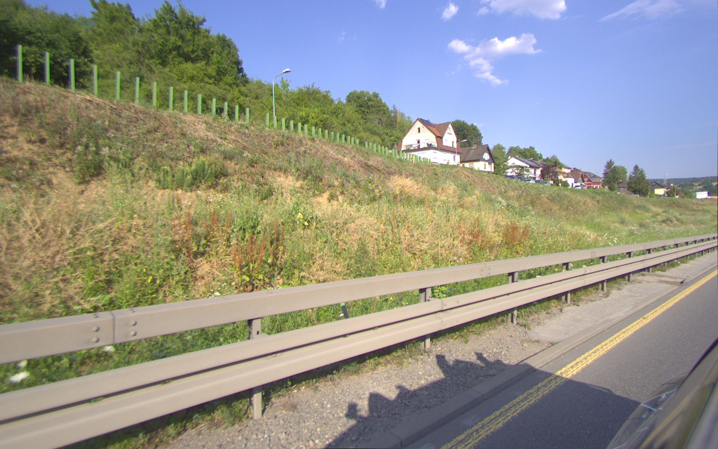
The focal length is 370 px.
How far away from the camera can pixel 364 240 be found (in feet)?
22.7

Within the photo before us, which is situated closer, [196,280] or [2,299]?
[2,299]

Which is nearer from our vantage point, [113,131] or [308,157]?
[113,131]

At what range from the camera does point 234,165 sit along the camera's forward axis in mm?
11338

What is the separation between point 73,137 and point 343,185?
828 cm

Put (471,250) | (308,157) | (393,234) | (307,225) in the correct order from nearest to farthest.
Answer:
(307,225), (393,234), (471,250), (308,157)

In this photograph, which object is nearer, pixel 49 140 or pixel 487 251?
pixel 49 140

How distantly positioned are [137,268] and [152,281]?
43cm

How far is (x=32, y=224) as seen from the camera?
15.7 feet

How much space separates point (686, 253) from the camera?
469 inches

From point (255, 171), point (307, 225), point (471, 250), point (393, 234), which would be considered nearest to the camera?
point (307, 225)

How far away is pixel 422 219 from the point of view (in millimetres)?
9904

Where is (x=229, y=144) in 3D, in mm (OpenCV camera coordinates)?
(-4164, -2410, 12364)

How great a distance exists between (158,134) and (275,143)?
455cm

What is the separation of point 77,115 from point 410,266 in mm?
8762

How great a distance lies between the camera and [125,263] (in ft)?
16.6

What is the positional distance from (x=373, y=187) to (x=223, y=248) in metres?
9.63

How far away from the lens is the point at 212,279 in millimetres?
5559

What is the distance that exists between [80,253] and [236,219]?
213cm

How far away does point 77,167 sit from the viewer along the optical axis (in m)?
8.04

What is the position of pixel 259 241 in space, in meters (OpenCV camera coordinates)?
(-1.45, 0.31, 5.71)

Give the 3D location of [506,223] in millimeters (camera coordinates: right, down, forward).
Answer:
(4817, 111, 11743)

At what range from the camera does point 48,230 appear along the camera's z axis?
14.6 ft
